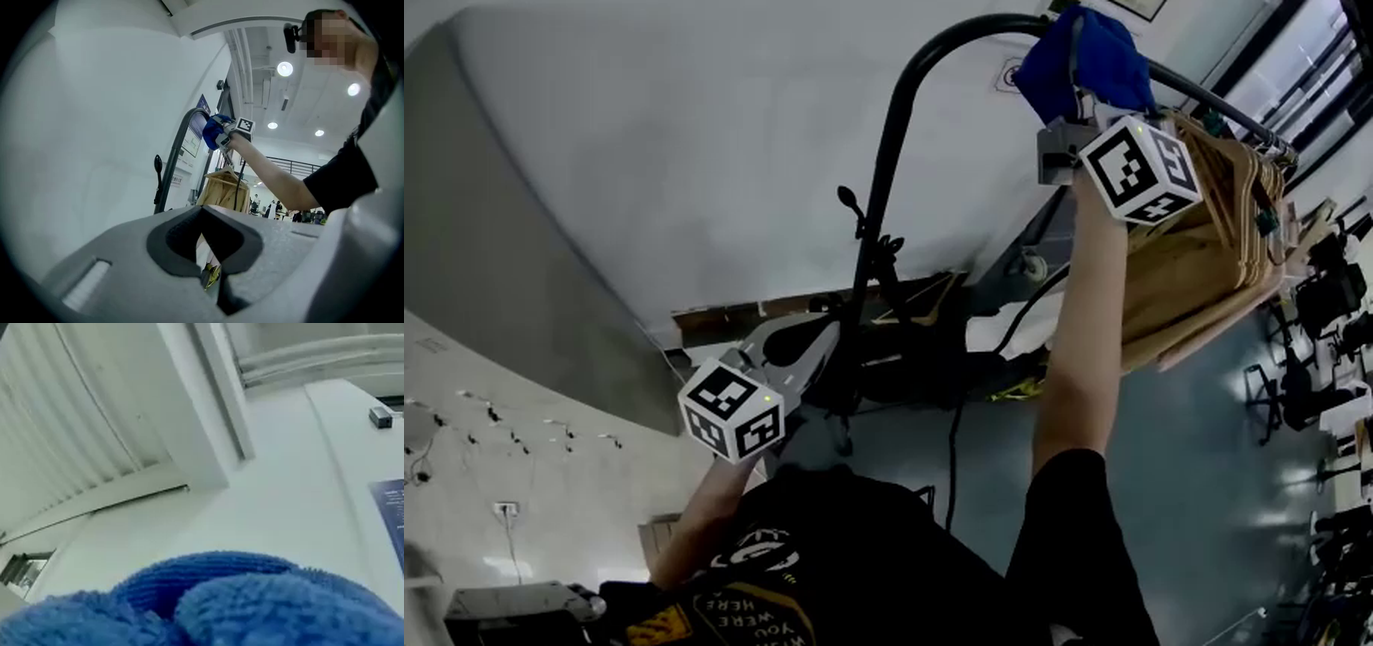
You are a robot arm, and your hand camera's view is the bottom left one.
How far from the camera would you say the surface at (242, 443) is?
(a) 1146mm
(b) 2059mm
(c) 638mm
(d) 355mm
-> (a) 1146mm
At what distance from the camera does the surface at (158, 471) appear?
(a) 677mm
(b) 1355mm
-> (b) 1355mm
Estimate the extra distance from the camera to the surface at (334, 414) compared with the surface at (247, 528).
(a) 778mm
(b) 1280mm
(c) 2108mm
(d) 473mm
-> (d) 473mm
